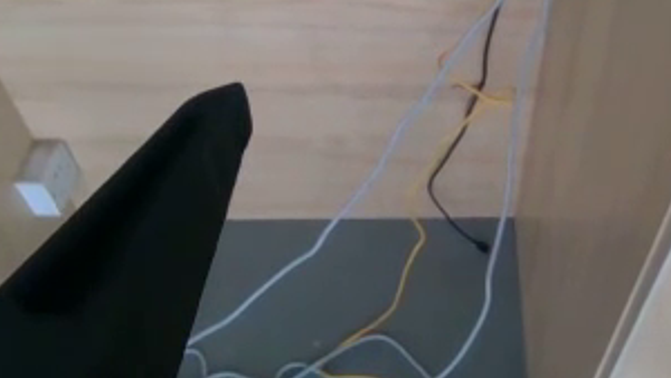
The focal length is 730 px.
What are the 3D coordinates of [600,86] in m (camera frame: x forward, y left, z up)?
(0.627, -0.233, 0.089)

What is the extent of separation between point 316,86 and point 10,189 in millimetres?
463

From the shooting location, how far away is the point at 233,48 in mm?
1045

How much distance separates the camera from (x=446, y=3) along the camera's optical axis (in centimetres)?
93.5

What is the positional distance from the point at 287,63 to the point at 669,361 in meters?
0.66

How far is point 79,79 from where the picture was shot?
3.701 feet

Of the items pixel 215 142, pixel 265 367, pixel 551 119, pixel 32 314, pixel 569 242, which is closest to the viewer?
pixel 32 314

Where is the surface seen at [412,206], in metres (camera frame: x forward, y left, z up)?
(1.284, -0.134, -0.032)

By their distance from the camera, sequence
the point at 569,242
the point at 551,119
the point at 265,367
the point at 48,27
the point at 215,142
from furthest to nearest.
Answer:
the point at 265,367 → the point at 48,27 → the point at 551,119 → the point at 569,242 → the point at 215,142

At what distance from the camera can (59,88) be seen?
114.6 centimetres

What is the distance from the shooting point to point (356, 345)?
1190 millimetres

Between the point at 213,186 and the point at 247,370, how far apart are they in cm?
111.9

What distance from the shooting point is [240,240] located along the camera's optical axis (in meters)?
1.33

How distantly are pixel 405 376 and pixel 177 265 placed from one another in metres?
1.08

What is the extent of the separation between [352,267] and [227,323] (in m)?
0.21

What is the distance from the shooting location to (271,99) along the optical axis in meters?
1.12

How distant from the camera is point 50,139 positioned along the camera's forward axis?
1238 millimetres

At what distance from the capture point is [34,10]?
1034 millimetres

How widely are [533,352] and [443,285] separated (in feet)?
0.74

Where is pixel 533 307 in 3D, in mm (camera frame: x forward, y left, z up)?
(1033, -278, -169)

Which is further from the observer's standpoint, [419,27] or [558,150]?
[419,27]

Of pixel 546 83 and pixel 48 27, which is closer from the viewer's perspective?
pixel 546 83
